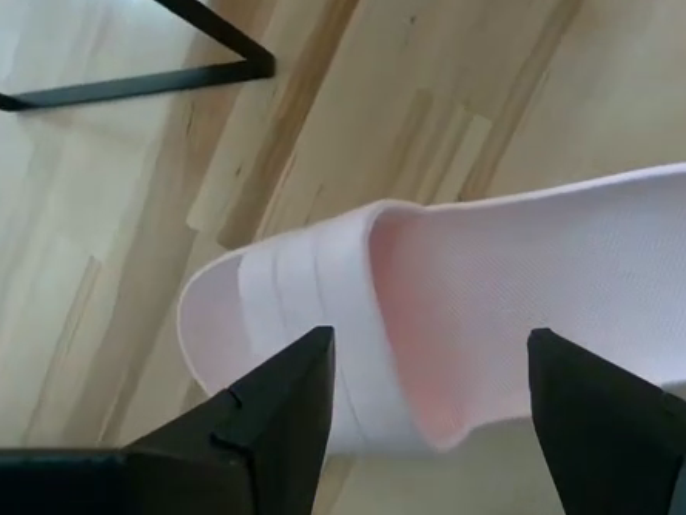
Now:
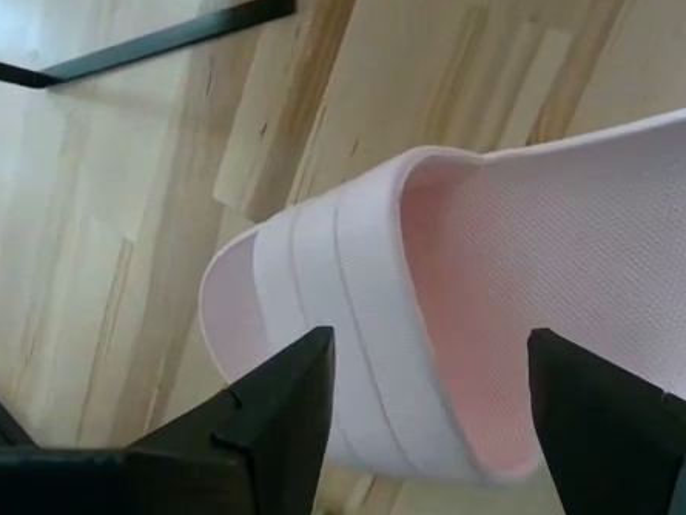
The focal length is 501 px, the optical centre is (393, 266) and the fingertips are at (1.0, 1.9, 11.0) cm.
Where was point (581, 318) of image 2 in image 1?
[506, 331]
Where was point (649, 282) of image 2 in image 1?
[553, 305]
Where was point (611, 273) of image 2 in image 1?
[526, 297]
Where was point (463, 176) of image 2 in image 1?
[413, 222]
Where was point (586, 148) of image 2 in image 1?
[507, 207]
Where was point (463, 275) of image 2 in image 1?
[407, 297]
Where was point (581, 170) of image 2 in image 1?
[497, 221]
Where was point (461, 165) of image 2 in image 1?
[412, 214]
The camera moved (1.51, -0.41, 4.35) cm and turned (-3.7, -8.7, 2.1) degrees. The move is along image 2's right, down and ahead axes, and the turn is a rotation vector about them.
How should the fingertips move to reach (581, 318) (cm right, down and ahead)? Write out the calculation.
Same point in image 1: (506, 331)
Lens distortion: small
With the camera's turn undone = (506, 331) rotated by (3.7, 8.7, -2.1) degrees = (590, 295)
Parallax in y = 295 - 318 = -23 px
Pixels from centre = 295 - 266 = 29 px
Depth = (focal length · move down - pixels from centre · move ahead) / parallax = (501 · (-0.41) - 29 · 4.35) / (-23) = (-205.41 - 126.15) / (-23) = -331.56 / (-23) = 14.4 cm
Right of the camera = (x - centre x) · depth / focal length = (581 - 393) · 14.4 / 501 = 5.4 cm
Down from the camera = (y - centre y) · depth / focal length = (318 - 266) · 14.4 / 501 = 1.5 cm
Offset = (right, down, depth) - fingertips = (5.4, 1.5, 14.4) - (1.0, 1.9, 11.0) = (4.4, -0.4, 3.4) cm
Would closing now pinch that exact spot? no
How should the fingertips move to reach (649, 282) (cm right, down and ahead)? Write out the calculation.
Same point in image 1: (553, 305)
Lens distortion: small, but the shift is too small to rely on once the turn is undone
Estimated depth ≈ 14.2 cm
Right of the camera = (x - centre x) · depth / focal length = (649 - 393) · 14.2 / 501 = 7.3 cm
Down from the camera = (y - centre y) · depth / focal length = (282 - 266) · 14.2 / 501 = 0.5 cm
Offset = (right, down, depth) - fingertips = (7.3, 0.5, 14.2) - (1.0, 1.9, 11.0) = (6.3, -1.4, 3.2) cm
Would closing now pinch that exact spot? no
